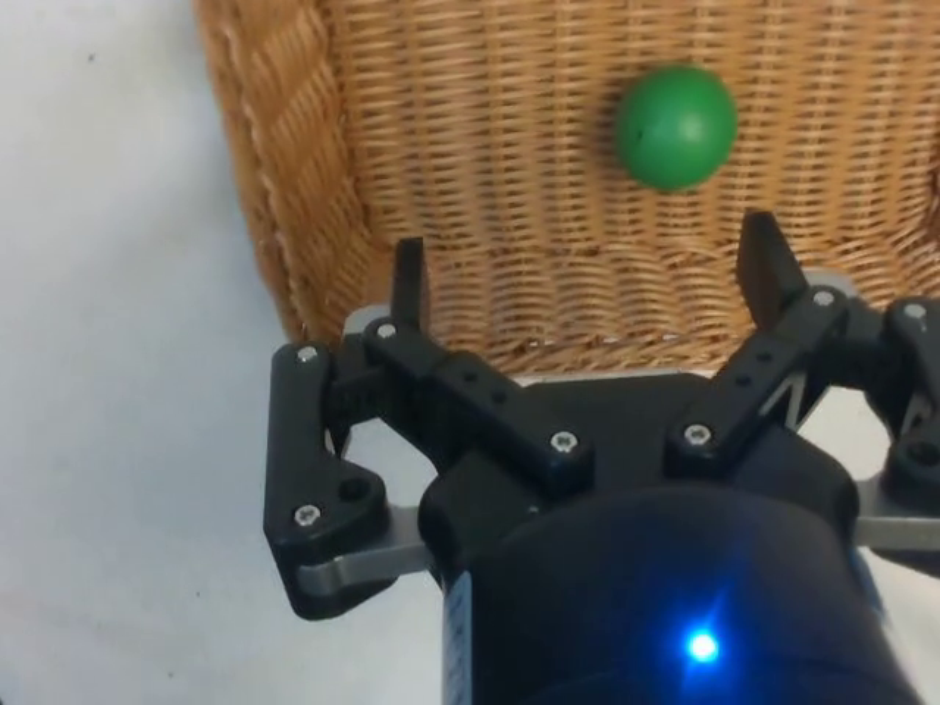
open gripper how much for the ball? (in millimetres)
43 mm.
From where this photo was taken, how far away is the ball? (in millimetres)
318 mm.
